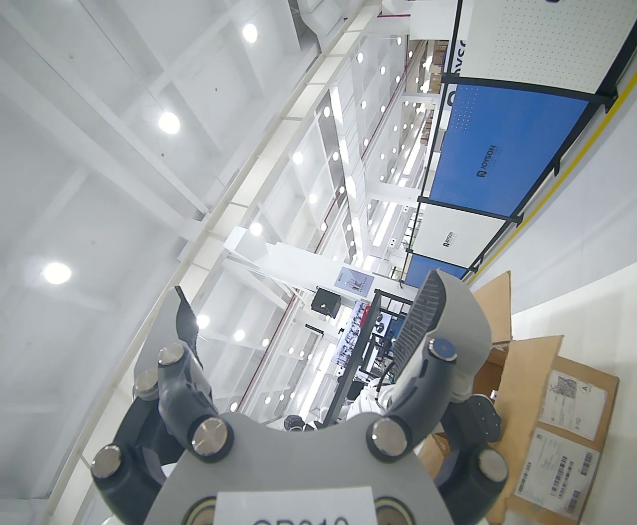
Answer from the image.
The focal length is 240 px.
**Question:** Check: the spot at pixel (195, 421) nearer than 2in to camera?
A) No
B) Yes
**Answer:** A

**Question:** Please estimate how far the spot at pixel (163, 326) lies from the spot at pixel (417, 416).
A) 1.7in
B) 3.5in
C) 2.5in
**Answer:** B

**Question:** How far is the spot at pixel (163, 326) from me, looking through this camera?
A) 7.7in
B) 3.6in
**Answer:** B

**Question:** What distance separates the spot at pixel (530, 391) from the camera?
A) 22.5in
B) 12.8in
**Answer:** B

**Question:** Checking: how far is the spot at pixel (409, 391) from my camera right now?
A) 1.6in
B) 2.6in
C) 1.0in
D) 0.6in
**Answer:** B

